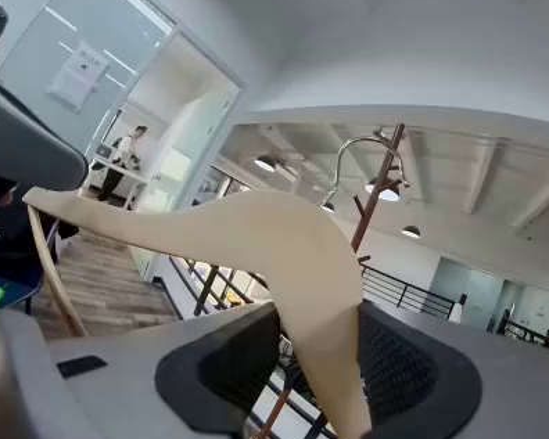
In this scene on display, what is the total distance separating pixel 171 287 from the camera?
2271 mm

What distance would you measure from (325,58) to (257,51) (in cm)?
94.8

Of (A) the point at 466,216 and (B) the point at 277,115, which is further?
(A) the point at 466,216

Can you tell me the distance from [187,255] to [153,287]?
2627mm

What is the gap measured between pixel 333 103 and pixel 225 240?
1.78 meters

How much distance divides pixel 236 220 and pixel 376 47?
223.9cm

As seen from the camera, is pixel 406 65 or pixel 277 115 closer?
pixel 406 65

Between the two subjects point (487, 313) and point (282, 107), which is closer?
point (282, 107)

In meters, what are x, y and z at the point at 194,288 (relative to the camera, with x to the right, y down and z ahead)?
(-0.860, 0.736, 2.219)

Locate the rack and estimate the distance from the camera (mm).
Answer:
(381,182), 734 mm

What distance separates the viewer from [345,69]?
5.184 feet

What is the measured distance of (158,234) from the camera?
0.13 meters

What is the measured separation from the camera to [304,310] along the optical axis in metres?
0.10

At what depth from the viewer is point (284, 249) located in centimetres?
11.1

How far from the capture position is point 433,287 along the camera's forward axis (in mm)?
5140

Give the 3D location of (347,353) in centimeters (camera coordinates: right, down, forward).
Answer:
(3.6, 7.4, 10.0)

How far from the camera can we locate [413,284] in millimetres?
5525

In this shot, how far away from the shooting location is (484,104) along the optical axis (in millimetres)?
734
